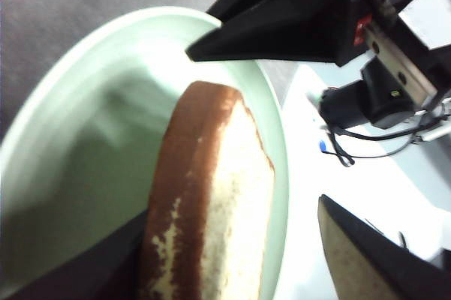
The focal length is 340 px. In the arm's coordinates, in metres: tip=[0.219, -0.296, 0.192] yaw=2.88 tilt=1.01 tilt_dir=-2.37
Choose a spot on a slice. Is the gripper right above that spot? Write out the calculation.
Slice: pixel (233, 213)
Going straight down, the gripper lands at: (248, 205)
Gap right in the image ≈ -0.019 m
Gap up in the image ≈ -0.007 m
Image right, in the arm's axes = (cos(yaw), sin(yaw)) = (cos(2.88), sin(2.88)) = (-0.966, 0.259)
Image up, in the arm's axes = (-sin(yaw), cos(yaw)) = (-0.259, -0.966)
Move = gap right × image right + gap up × image up = -0.019 × (-0.966, 0.259) + (-0.007) × (-0.259, -0.966) = (0.020, 0.002) m
Target = tip + move = (0.219, -0.296) + (0.020, 0.002) = (0.239, -0.294) m
Distance to move = √(0.020² + 0.002²) = 0.02010 m
Lined up (within 0.02 m)? 0.02010 ≥ 0.02, so no
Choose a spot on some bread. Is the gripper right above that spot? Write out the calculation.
Bread: pixel (209, 197)
Going straight down, the gripper lands at: (248, 205)
Gap right in the image ≈ -0.032 m
Gap up in the image ≈ -0.007 m, ignoring height (the point only appears above the landing spot because of the viewpoint)
Image right, in the arm's axes = (cos(yaw), sin(yaw)) = (cos(2.88), sin(2.88)) = (-0.966, 0.259)
Image up, in the arm's axes = (-sin(yaw), cos(yaw)) = (-0.259, -0.966)
Move = gap right × image right + gap up × image up = -0.032 × (-0.966, 0.259) + (-0.007) × (-0.259, -0.966) = (0.033, -0.002) m
Target = tip + move = (0.219, -0.296) + (0.033, -0.002) = (0.252, -0.298) m
Distance to move = √(0.033² + (-0.002)²) = 0.033 m
Lined up (within 0.02 m)? 0.033 ≥ 0.02, so no
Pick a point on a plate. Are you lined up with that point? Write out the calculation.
Plate: pixel (89, 130)
Going straight down, the gripper lands at: (248, 205)
Gap right in the image ≈ -0.049 m
Gap up in the image ≈ 0.031 m
Image right, in the arm's axes = (cos(yaw), sin(yaw)) = (cos(2.88), sin(2.88)) = (-0.966, 0.259)
Image up, in the arm's axes = (-sin(yaw), cos(yaw)) = (-0.259, -0.966)
Move = gap right × image right + gap up × image up = -0.049 × (-0.966, 0.259) + 0.031 × (-0.259, -0.966) = (0.039, -0.043) m
Target = tip + move = (0.219, -0.296) + (0.039, -0.043) = (0.258, -0.339) m
Distance to move = √(0.039² + (-0.043)²) = 0.058 m
Lined up (within 0.02 m)? 0.058 ≥ 0.02, so no
